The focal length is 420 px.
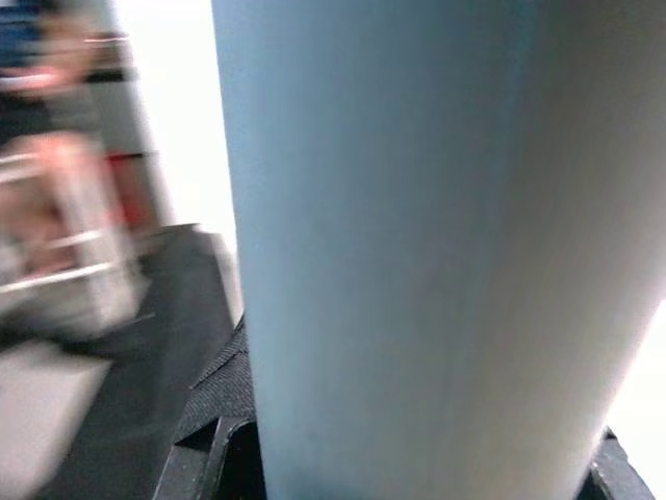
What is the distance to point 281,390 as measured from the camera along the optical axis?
0.060 metres

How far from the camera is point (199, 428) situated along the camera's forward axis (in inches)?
2.62

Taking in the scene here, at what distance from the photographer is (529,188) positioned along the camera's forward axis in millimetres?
42

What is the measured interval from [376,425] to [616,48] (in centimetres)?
5.0

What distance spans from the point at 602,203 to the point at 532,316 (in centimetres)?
1.4

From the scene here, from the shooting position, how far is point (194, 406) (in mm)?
70

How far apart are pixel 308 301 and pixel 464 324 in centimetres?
1.8

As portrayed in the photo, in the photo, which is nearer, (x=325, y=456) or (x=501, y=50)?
(x=501, y=50)

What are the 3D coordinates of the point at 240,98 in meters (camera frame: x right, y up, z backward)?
(-0.011, 0.017, -0.048)

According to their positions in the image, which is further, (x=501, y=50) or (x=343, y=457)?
(x=343, y=457)

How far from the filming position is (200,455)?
2.55 inches

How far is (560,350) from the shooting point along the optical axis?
49 mm

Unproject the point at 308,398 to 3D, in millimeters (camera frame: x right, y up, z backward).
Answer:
(-4, -21, -57)

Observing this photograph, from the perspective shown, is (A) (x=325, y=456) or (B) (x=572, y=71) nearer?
(B) (x=572, y=71)

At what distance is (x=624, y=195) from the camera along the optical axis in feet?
0.143

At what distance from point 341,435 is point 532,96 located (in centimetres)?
4.8

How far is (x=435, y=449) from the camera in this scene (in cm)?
5.5

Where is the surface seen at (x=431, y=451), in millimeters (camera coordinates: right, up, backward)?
(13, -27, -56)

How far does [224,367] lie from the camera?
0.076 metres
